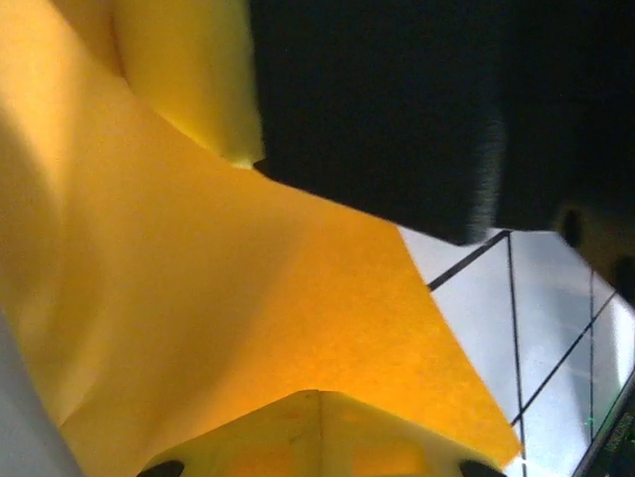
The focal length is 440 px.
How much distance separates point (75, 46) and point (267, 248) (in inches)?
2.24

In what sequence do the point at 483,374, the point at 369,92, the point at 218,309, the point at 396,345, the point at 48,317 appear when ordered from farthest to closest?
the point at 483,374 > the point at 396,345 > the point at 218,309 > the point at 48,317 > the point at 369,92

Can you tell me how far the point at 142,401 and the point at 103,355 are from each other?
1.4 cm

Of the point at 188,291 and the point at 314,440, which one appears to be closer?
the point at 314,440

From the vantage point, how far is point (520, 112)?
6.1 centimetres

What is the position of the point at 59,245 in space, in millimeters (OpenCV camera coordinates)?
(-47, 1, 78)

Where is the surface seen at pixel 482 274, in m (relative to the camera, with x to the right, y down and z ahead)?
(0.068, 0.015, 0.182)

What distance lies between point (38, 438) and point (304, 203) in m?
0.076

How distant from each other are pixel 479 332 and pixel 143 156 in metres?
0.153

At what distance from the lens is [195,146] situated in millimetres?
94

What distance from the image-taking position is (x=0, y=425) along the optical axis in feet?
0.244

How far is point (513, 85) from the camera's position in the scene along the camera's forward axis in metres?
0.057

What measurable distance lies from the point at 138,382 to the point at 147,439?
0.014 m

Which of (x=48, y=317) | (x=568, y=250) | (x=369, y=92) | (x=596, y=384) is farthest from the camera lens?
(x=596, y=384)

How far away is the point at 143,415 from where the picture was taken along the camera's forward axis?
0.091 metres

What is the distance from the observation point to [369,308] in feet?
0.445

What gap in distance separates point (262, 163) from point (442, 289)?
0.117m

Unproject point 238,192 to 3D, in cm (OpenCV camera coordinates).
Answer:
(-1.8, -1.1, 10.2)

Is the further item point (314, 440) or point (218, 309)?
point (218, 309)

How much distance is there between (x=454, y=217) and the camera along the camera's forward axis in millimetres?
61

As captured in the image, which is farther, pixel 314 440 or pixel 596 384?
pixel 596 384

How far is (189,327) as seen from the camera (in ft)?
0.317

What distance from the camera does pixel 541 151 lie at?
0.207 ft
